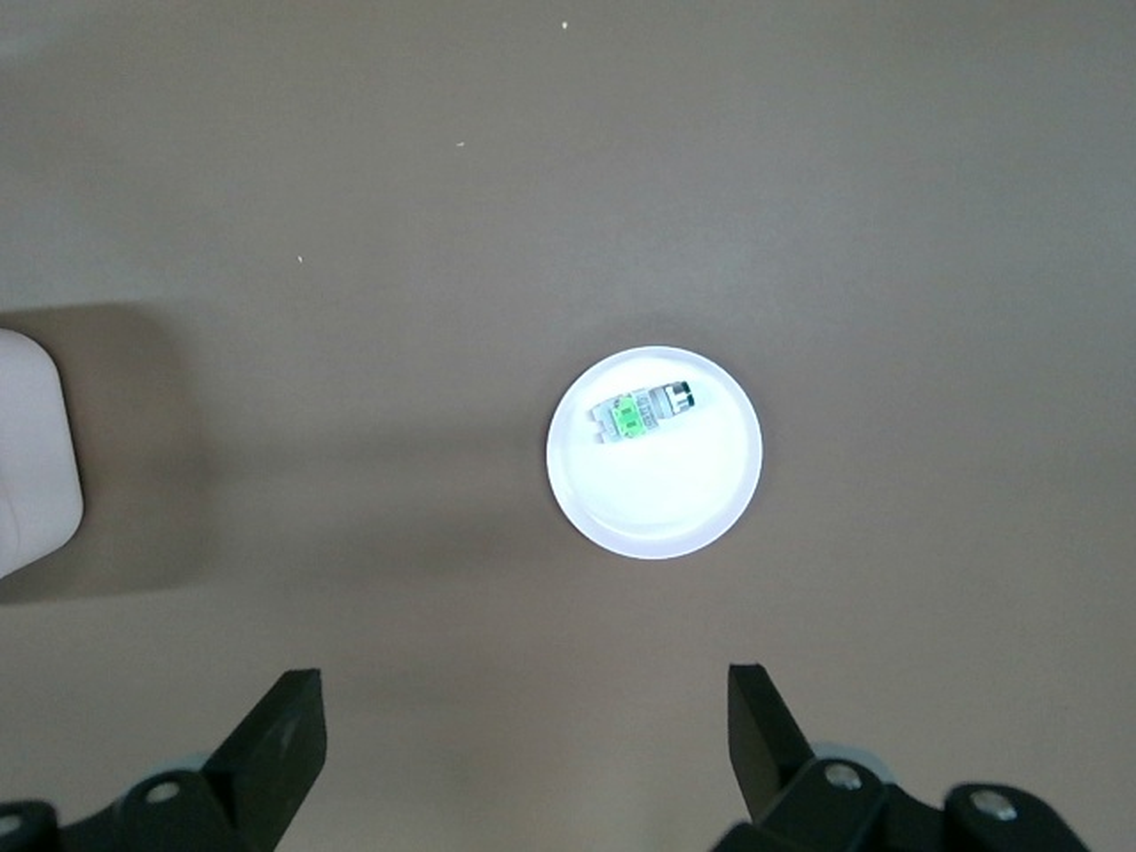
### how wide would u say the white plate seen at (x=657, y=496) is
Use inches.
7.3 in

